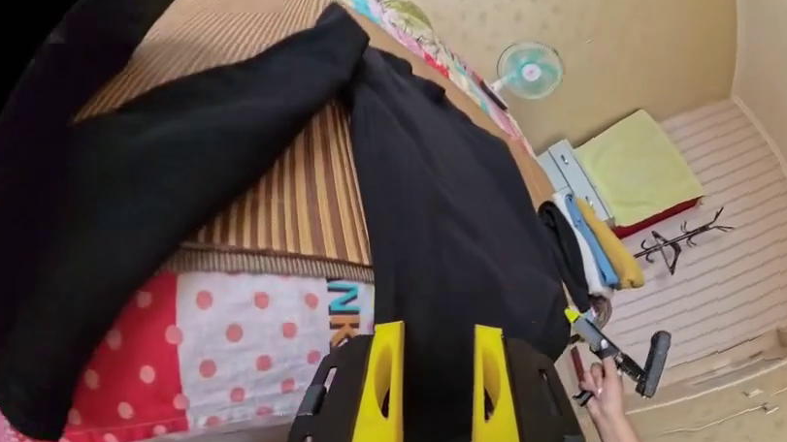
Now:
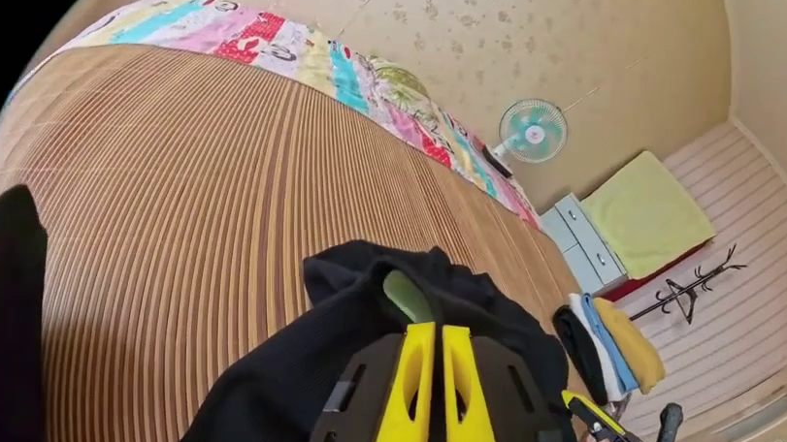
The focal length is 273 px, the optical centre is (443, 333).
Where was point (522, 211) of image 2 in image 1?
[514, 135]
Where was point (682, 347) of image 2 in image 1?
[663, 299]
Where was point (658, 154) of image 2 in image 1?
[654, 115]
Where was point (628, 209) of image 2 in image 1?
[619, 160]
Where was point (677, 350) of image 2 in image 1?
[658, 301]
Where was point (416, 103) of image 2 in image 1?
[420, 30]
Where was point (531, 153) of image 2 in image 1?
[526, 89]
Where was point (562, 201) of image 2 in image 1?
[555, 145]
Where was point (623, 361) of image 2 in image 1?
[604, 255]
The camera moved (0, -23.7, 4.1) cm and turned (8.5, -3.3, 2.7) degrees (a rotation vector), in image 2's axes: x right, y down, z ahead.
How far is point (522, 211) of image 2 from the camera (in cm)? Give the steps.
Same point in image 1: (514, 135)
Lens distortion: too large to triangulate
Depth ≈ 116.5 cm
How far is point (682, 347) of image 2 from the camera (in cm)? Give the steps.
Same point in image 1: (663, 299)
Lens distortion: too large to triangulate
Depth ≈ 180.1 cm
